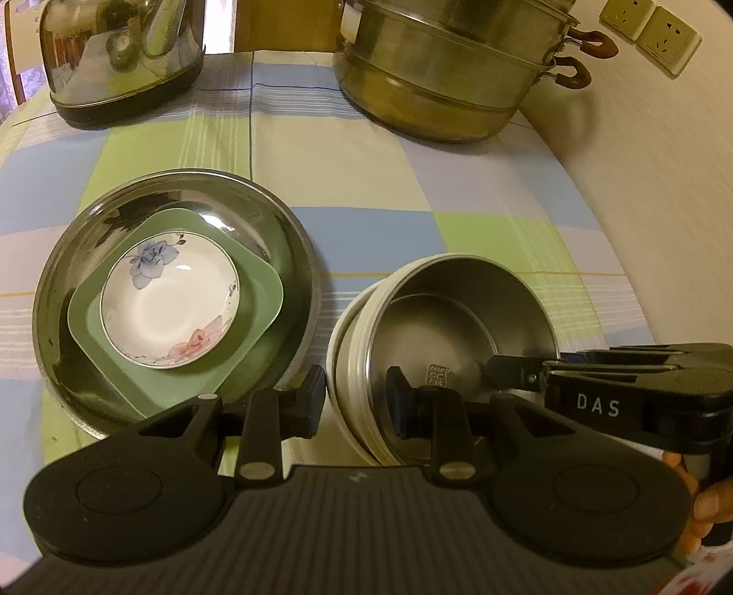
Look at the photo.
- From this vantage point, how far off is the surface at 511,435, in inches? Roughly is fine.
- 3 in.
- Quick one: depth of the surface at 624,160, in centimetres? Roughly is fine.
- The camera is 35 cm from the surface at 624,160.
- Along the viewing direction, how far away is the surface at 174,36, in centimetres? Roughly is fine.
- 24 cm or so.
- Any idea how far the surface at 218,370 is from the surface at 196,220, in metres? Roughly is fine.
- Around 0.12 m.
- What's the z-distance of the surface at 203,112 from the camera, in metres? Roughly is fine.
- 0.33 m, roughly.
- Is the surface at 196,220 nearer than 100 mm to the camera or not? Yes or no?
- No
